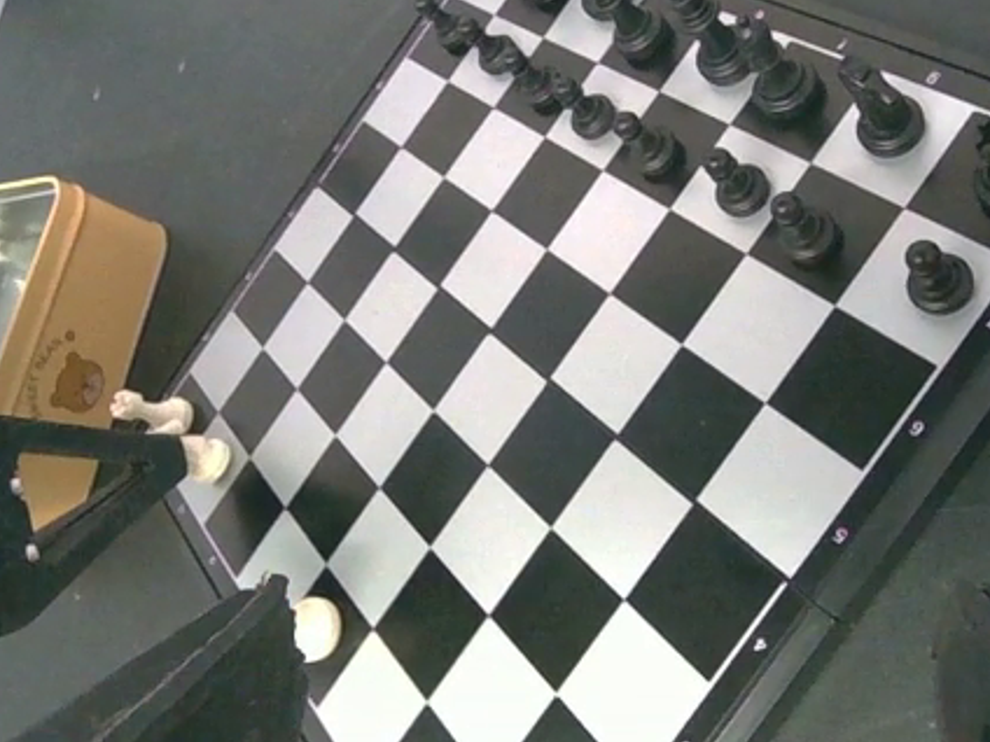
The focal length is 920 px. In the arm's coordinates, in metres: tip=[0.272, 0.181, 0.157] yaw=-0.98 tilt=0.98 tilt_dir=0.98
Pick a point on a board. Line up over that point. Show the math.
Board: pixel (591, 456)
Going straight down, the gripper lands at: (912, 686)
Offset right in the picture ≈ -0.081 m
Offset up in the picture ≈ 0.064 m
Picture right, in the arm's axes = (cos(yaw), sin(yaw)) = (cos(-0.98), sin(-0.98)) = (0.557, -0.830)
Picture up, in the arm's axes = (-sin(yaw), cos(yaw)) = (0.830, 0.557)
Move = offset right × picture right + offset up × picture up = -0.081 × (0.557, -0.830) + 0.064 × (0.830, 0.557) = (0.008, 0.103) m
New position = tip + move = (0.272, 0.181) + (0.008, 0.103) = (0.280, 0.284) m
Distance to move = √(0.008² + 0.103²) = 0.103 m
Lined up already (within 0.02 m)? 0.103 ≥ 0.02, so no
